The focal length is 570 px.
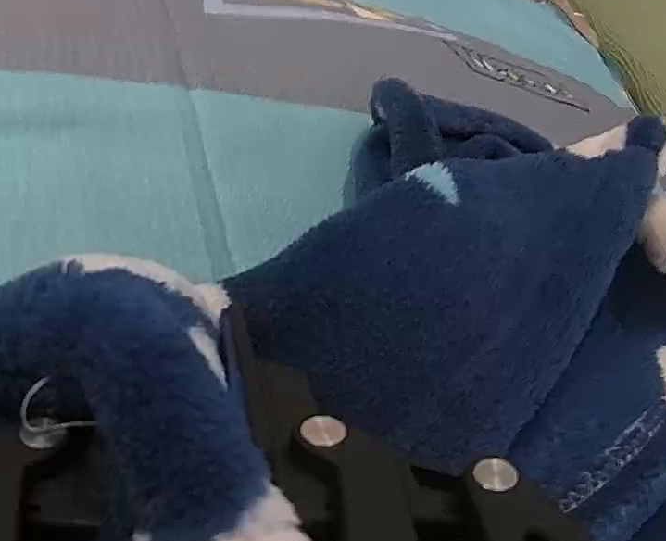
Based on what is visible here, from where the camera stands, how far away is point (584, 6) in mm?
1132

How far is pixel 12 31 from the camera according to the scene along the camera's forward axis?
184 mm

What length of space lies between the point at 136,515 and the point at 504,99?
348 mm

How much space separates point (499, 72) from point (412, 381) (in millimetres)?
315

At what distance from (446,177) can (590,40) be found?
0.770 meters

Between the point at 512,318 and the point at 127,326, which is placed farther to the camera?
the point at 512,318

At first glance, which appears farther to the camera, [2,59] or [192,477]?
[2,59]

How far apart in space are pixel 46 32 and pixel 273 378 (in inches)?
7.03

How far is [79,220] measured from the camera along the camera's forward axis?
0.153 metres

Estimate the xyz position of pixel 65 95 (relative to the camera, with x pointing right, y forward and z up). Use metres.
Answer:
(-0.092, 0.175, 0.060)

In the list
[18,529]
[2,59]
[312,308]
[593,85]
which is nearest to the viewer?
[18,529]

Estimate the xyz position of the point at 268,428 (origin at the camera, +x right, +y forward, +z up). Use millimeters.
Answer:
(-9, 87, -25)

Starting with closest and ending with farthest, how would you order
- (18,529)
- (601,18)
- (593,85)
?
1. (18,529)
2. (593,85)
3. (601,18)

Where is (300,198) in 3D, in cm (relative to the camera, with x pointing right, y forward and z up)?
(-1.2, 20.3, 2.6)

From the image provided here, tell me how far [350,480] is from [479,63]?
359mm

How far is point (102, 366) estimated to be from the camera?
0.254ft

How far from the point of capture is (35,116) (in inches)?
6.47

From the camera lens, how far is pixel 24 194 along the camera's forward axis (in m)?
0.148

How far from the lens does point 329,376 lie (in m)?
0.134

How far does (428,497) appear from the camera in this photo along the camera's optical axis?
0.083 meters

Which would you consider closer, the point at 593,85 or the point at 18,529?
the point at 18,529

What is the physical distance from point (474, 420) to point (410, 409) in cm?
1.9

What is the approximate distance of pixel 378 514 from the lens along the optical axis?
7.1 cm
